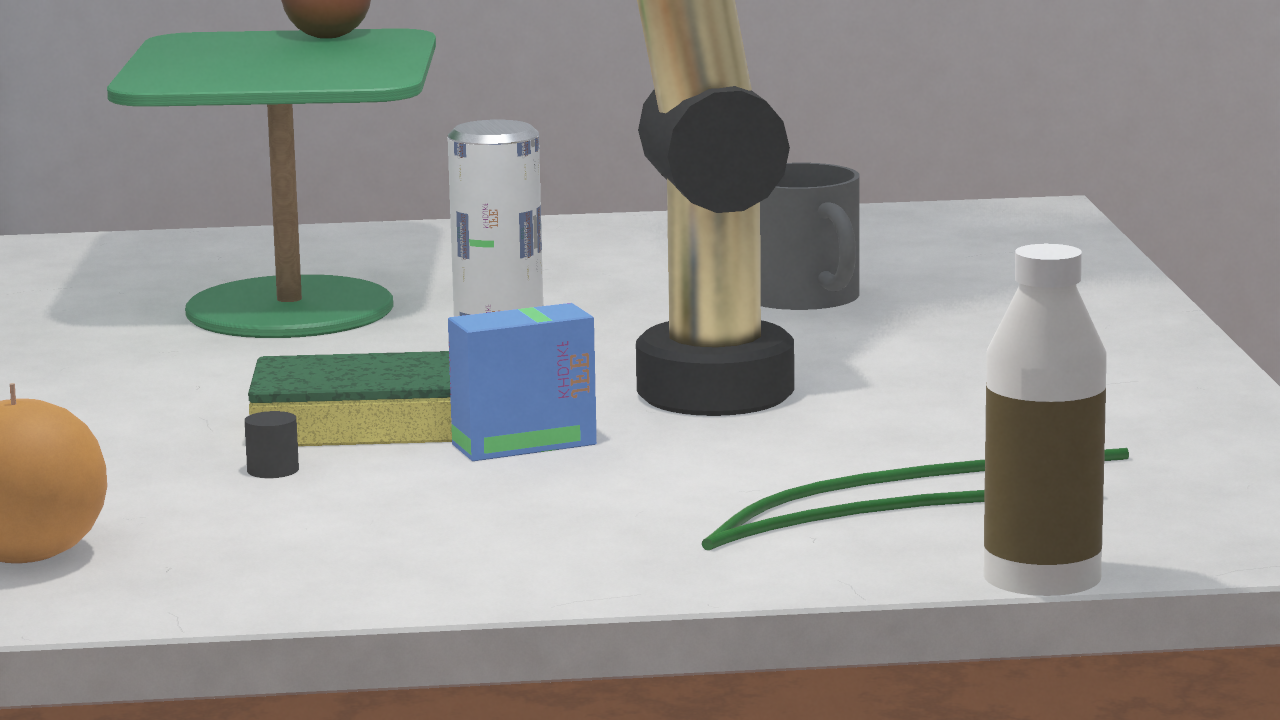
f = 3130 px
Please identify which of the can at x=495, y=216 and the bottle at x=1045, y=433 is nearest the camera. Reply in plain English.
Between the bottle at x=1045, y=433 and the can at x=495, y=216, the nearer to the camera turns out to be the bottle.

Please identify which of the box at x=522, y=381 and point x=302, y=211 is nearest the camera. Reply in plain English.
Between point x=302, y=211 and the box at x=522, y=381, the nearer to the camera turns out to be the box at x=522, y=381.

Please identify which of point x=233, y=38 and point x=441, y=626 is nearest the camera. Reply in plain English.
Between point x=441, y=626 and point x=233, y=38, the nearer to the camera turns out to be point x=441, y=626.

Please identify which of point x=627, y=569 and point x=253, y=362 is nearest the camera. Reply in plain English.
Between point x=253, y=362 and point x=627, y=569, the nearer to the camera turns out to be point x=627, y=569.

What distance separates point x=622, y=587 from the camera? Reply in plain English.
The range from the camera to point x=622, y=587 is 4.8ft.

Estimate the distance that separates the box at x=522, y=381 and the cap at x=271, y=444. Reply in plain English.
Taking depth into account, the box at x=522, y=381 and the cap at x=271, y=444 are 0.4ft apart.

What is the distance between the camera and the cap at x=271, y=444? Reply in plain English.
The range from the camera to the cap at x=271, y=444 is 5.3ft.

